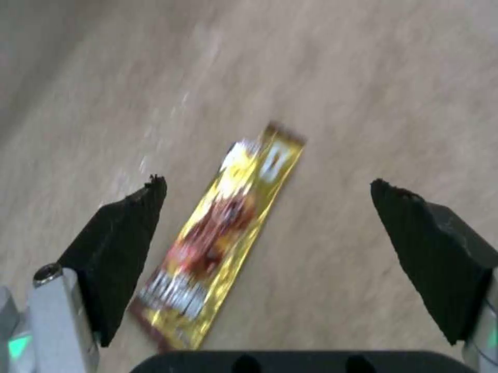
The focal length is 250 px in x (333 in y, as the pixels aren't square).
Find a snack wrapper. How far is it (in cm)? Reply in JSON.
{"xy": [179, 302], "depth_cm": 25.2}
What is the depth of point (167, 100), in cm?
32.3
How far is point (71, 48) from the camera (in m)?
0.348
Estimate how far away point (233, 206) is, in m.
0.274
